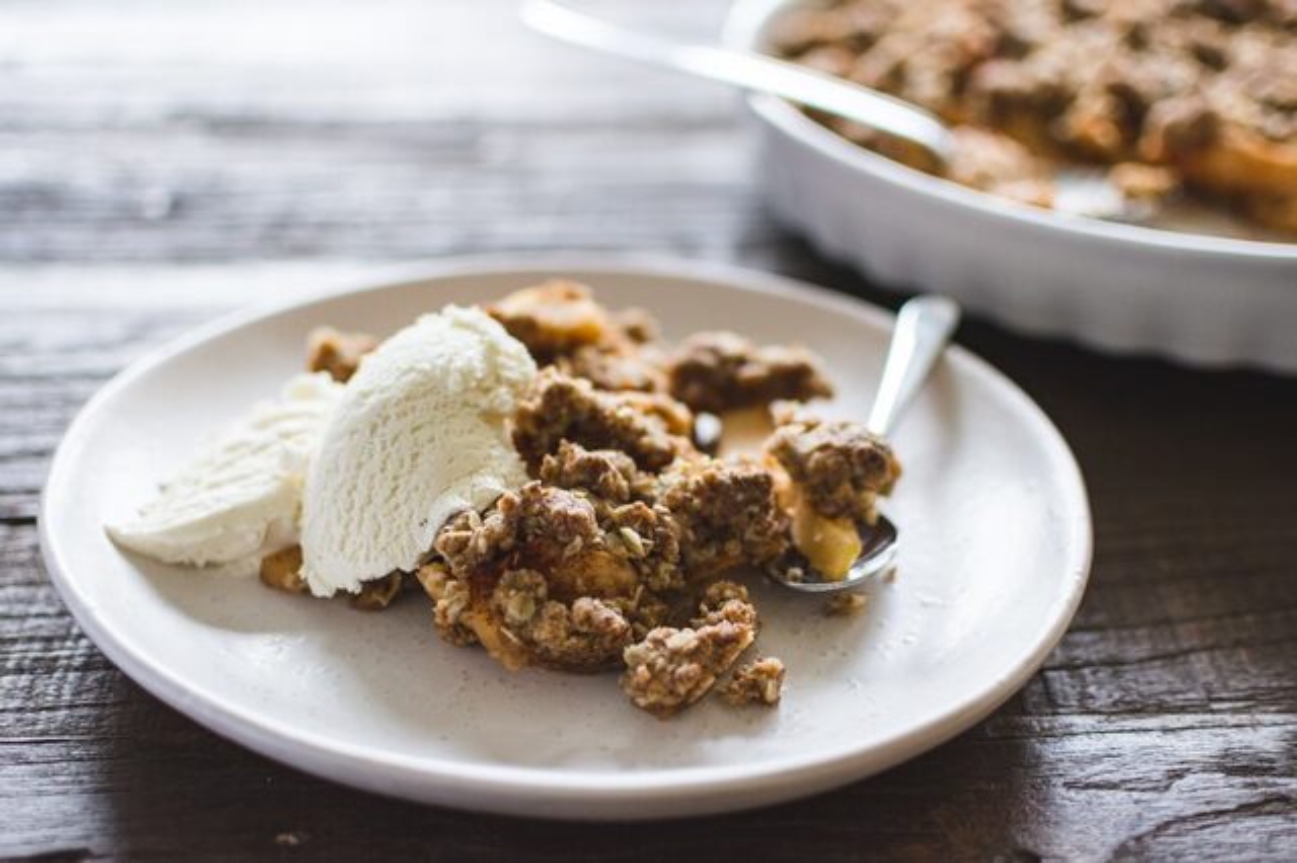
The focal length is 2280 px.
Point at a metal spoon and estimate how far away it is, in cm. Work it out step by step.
Pixel: (888, 408)
Endpoints: (835, 592), (933, 296)
Span in pixels = √((933 − 835)² + (592 − 296)²) = 312 px
True span ≈ 7.2 cm
Distance = focal length × true span ÷ span in pixels = 2280 × 7.2 ÷ 312 = 52.6 cm
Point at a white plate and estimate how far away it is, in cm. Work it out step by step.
Pixel: (552, 722)
Endpoints: (57, 584), (1079, 584)
Span in pixels = 1079 − 57 = 1022 px
True span ≈ 20.1 cm
Distance = focal length × true span ÷ span in pixels = 2280 × 20.1 ÷ 1022 = 44.8 cm
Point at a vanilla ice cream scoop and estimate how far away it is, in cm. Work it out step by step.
Pixel: (412, 448)
Endpoints: (313, 592), (497, 325)
Span in pixels = √((497 − 313)² + (592 − 325)²) = 324 px
True span ≈ 6.6 cm
Distance = focal length × true span ÷ span in pixels = 2280 × 6.6 ÷ 324 = 46.4 cm
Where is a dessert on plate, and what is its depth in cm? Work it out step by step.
Pixel: (540, 489)
Endpoints: (114, 525), (874, 507)
Span in pixels = √((874 − 114)² + (525 − 507)²) = 760 px
True span ≈ 15.4 cm
Distance = focal length × true span ÷ span in pixels = 2280 × 15.4 ÷ 760 = 46.2 cm
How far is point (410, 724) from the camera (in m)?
0.426
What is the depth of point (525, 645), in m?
0.435
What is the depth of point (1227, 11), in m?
0.702
